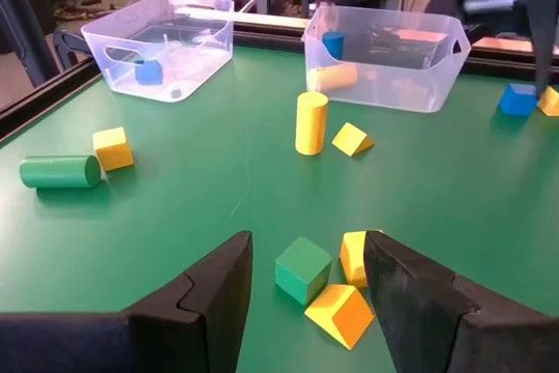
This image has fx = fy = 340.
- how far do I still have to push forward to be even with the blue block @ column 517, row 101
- ~0.338 metres.
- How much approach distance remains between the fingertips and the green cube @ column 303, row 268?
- ~0.100 metres.
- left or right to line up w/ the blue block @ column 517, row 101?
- Right.
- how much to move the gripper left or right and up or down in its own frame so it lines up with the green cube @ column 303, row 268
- Right by 0.004 metres, down by 0.073 metres.
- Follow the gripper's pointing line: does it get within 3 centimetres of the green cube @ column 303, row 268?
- No.
